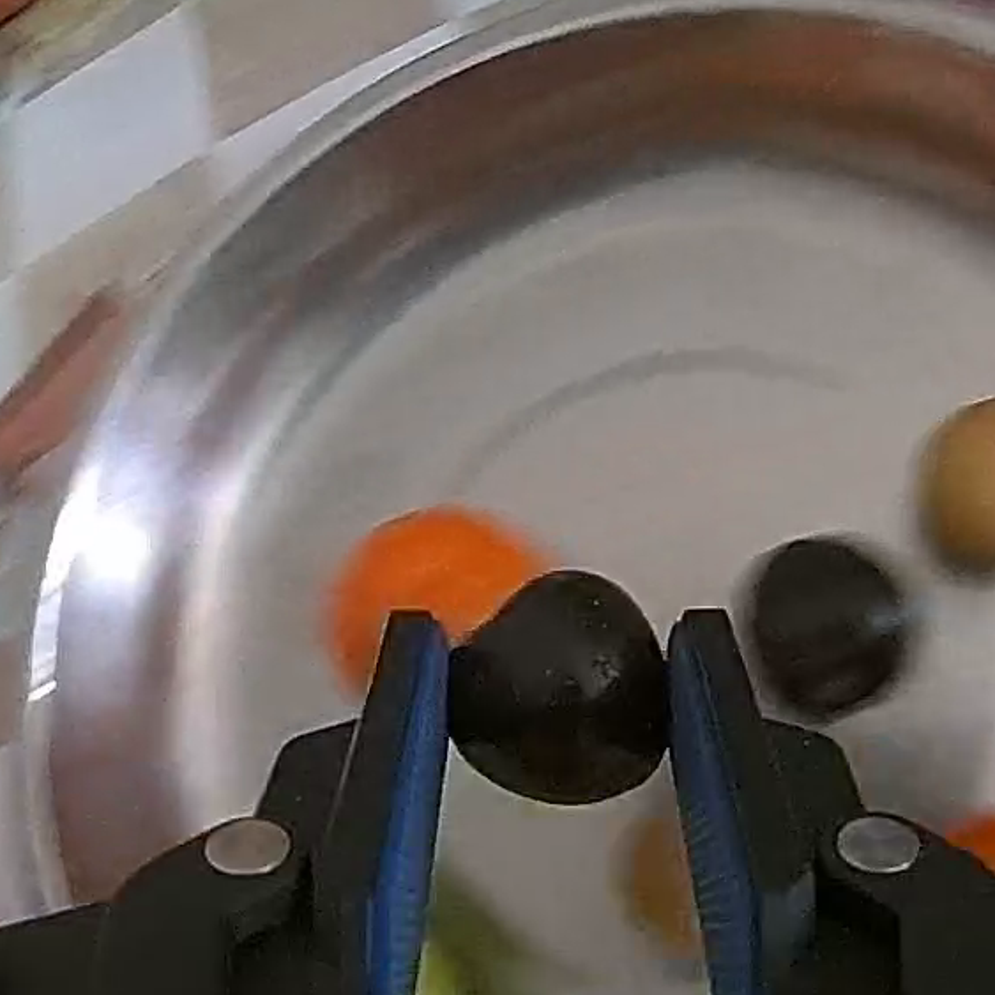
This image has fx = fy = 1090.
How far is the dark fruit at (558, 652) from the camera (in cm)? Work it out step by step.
Real size ≈ 2.8 cm
Opposite edges: (558, 569), (558, 806)
Size in pixels = 806 - 569 = 237 px
Depth = focal length · real size / size in pixels = 1090 · 2.8 / 237 = 12.9 cm
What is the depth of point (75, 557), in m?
0.185
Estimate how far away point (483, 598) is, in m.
0.157
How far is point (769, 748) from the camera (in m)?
0.092
